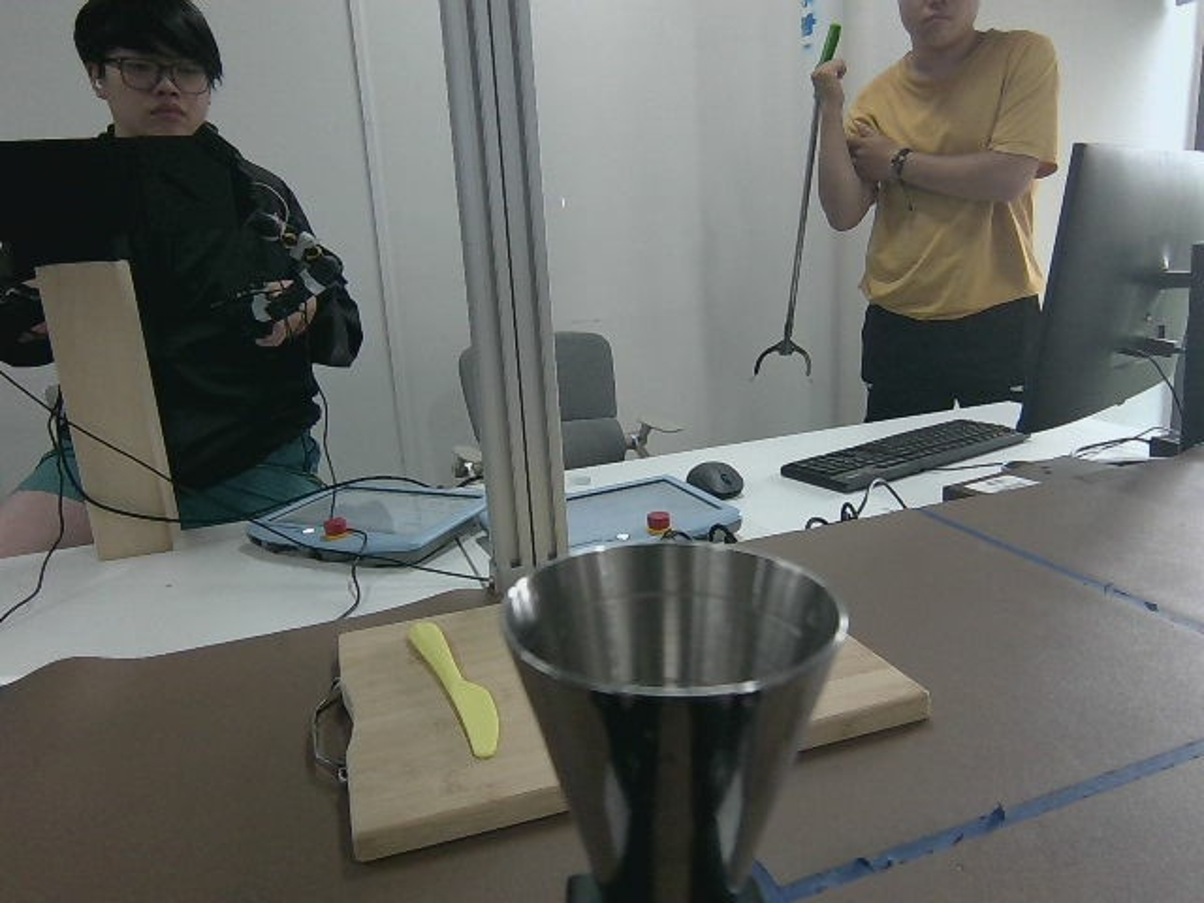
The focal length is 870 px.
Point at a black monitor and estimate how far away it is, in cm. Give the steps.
Position in the image: (1131, 224)
Endpoints: (1095, 413), (1147, 149)
Size in the image = √((1147 − 1095)² + (413 − 149)²) = 269 px
Actual size ≈ 31.2 cm
Depth = focal length × actual size / size in the image = 870 × 31.2 / 269 = 100.9 cm
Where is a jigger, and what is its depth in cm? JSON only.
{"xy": [700, 725], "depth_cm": 18.1}
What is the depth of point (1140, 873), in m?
0.388
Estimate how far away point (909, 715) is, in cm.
51.2
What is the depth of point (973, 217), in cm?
173.7
